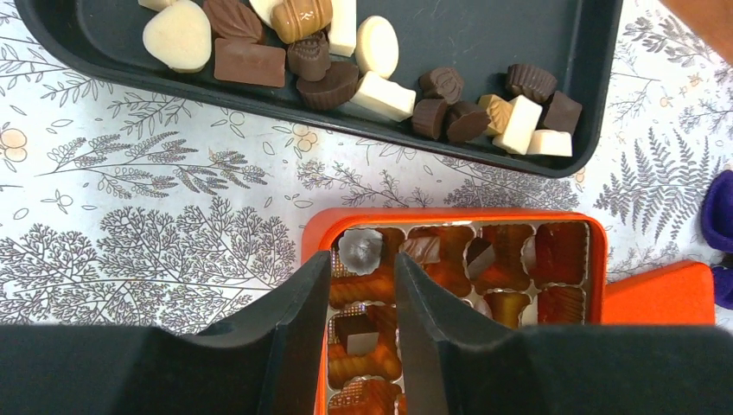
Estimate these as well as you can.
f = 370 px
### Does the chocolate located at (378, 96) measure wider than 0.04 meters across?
no

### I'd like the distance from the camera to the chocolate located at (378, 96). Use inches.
8.5 inches

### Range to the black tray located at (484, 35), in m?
0.258 meters

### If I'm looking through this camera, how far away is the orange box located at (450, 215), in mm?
197 millimeters

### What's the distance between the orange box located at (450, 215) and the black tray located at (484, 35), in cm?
14.4 centimeters

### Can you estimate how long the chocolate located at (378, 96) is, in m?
0.035 meters

